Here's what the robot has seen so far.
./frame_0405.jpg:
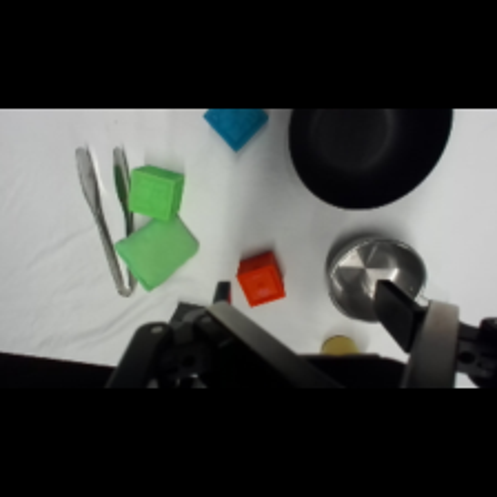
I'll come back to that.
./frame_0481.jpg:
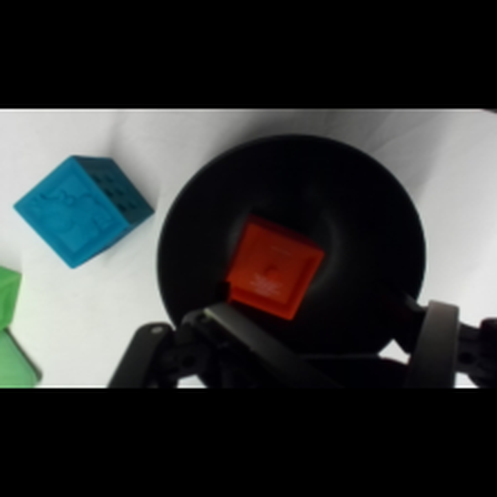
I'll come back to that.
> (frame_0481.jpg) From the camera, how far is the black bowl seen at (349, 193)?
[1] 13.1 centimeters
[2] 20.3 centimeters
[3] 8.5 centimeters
[2] 20.3 centimeters
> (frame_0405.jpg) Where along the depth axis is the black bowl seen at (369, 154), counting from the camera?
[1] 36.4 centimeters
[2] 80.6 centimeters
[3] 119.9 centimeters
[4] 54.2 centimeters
[1] 36.4 centimeters
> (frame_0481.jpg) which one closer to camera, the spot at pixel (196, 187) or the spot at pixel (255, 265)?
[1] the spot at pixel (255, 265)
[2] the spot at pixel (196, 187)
[2] the spot at pixel (196, 187)
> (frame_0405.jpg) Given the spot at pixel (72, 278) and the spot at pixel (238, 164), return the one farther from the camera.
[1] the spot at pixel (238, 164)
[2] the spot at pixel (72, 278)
[2] the spot at pixel (72, 278)
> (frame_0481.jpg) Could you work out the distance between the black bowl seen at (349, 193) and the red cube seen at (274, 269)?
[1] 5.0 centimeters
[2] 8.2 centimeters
[2] 8.2 centimeters
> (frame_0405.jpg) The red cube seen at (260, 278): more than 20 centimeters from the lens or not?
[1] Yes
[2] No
[1] Yes
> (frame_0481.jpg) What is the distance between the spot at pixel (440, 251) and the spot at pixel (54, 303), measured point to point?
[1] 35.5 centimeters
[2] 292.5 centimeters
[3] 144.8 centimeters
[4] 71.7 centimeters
[1] 35.5 centimeters
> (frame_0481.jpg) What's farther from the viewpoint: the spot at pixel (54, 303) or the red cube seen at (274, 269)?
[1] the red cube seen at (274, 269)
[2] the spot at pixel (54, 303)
[2] the spot at pixel (54, 303)
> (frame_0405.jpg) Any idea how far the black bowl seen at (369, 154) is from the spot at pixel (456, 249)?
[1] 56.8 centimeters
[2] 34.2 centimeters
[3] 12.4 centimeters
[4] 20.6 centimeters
[4] 20.6 centimeters
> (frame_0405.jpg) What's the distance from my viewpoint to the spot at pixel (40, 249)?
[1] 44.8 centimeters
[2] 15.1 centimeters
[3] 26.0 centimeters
[1] 44.8 centimeters
